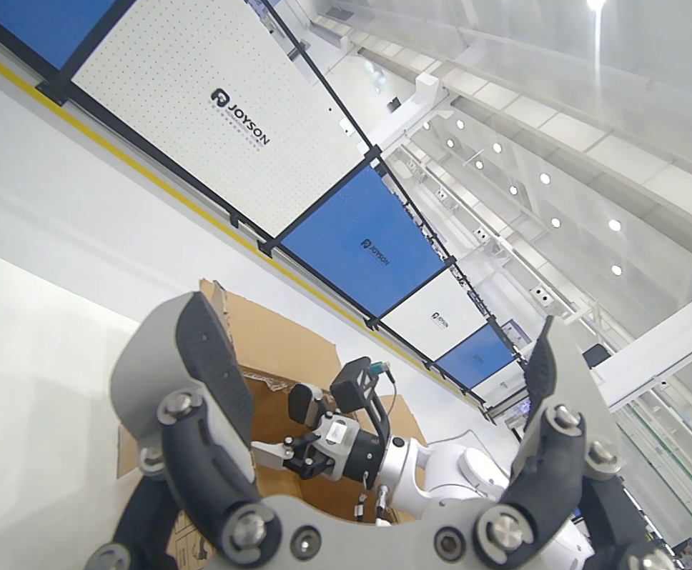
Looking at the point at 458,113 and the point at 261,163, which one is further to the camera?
the point at 458,113

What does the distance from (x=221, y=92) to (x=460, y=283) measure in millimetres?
2800

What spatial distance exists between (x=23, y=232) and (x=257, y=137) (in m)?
1.412

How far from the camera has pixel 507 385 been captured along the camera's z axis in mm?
6032

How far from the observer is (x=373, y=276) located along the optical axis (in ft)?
10.880

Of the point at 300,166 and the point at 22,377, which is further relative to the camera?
the point at 300,166

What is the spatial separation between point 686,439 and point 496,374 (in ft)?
18.814

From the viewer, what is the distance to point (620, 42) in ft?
18.920

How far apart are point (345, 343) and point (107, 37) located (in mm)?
2428

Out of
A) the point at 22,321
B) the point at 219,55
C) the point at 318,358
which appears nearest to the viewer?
the point at 22,321

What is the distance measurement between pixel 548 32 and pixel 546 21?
223mm

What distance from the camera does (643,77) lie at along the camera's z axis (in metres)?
5.835

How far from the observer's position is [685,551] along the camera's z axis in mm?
5987

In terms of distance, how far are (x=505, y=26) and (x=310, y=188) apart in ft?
25.923

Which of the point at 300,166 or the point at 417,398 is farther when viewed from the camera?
the point at 417,398

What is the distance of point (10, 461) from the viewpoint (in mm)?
329

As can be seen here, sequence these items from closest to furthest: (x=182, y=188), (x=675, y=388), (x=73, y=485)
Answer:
(x=73, y=485), (x=182, y=188), (x=675, y=388)

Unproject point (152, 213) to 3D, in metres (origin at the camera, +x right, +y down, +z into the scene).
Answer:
(-1.043, -0.387, 1.932)

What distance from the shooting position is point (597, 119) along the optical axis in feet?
22.501

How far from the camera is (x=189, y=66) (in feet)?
6.447

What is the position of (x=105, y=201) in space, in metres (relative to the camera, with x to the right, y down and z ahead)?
(-1.137, -0.396, 1.696)

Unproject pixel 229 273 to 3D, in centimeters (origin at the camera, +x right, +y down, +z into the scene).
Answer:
(-70.7, -6.7, 216.1)

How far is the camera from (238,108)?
7.066 ft
